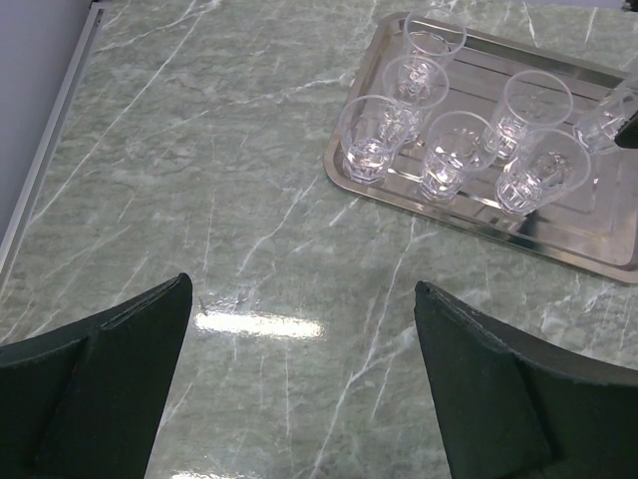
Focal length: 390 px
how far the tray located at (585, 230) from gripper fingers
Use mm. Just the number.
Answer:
374
